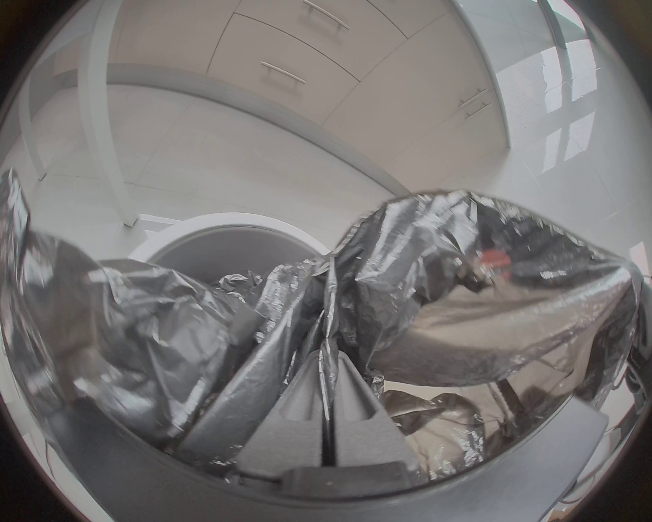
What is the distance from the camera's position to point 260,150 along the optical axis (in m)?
0.507

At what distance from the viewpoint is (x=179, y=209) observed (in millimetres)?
305

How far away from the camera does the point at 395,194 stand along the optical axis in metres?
1.091

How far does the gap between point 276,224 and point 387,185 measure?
105.0cm

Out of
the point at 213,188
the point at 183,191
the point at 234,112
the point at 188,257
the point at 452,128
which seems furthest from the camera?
the point at 452,128

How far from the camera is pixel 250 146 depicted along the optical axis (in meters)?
0.484

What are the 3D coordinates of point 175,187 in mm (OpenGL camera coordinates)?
(-343, 170, -309)

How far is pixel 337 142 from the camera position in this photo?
0.694 metres

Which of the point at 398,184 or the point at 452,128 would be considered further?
the point at 398,184

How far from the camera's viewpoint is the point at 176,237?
0.310 feet

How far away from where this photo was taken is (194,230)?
104 mm

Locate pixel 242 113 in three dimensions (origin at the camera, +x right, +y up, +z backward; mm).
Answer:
(-315, 568, -510)

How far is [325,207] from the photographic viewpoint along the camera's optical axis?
0.600 metres

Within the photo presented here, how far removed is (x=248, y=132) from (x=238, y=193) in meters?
0.289

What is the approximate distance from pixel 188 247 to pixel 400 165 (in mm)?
972

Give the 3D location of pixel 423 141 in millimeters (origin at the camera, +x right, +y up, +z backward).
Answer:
(454, 555, -647)

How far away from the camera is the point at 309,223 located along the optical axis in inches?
20.80

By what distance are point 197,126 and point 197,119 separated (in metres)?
0.047

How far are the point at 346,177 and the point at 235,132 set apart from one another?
0.506m

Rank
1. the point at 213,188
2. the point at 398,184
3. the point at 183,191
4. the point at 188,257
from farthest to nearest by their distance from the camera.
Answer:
1. the point at 398,184
2. the point at 213,188
3. the point at 183,191
4. the point at 188,257

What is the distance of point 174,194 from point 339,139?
0.657 metres

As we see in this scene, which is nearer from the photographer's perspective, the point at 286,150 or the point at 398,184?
the point at 286,150
